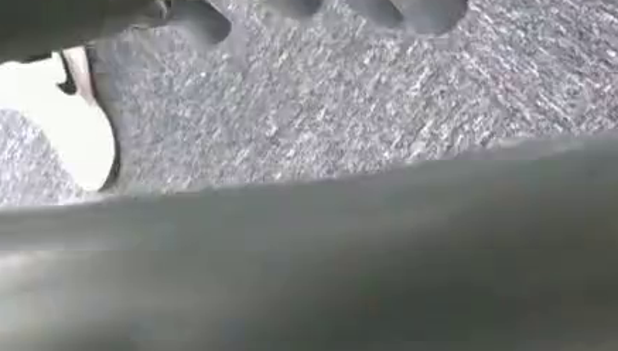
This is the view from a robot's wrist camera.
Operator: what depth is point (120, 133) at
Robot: approx. 39.1 inches
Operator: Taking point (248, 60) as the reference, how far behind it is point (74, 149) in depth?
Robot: approx. 7.3 inches
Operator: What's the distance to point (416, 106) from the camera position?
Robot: approx. 27.1 inches
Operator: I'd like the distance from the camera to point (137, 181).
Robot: approx. 37.4 inches
